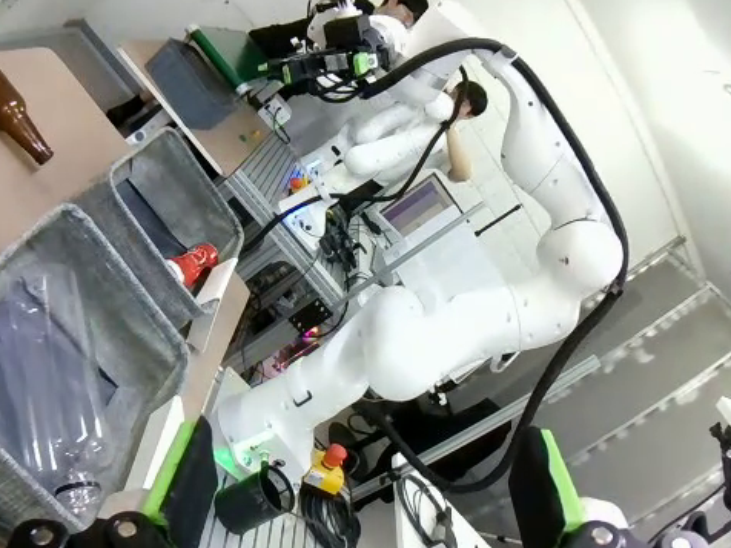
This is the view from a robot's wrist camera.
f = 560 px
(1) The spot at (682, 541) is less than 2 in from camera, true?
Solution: no
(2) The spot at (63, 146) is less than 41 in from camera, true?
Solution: yes
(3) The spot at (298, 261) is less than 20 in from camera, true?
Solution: no
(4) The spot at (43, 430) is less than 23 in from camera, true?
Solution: yes
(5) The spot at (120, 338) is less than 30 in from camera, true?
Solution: yes
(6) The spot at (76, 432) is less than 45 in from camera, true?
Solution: yes
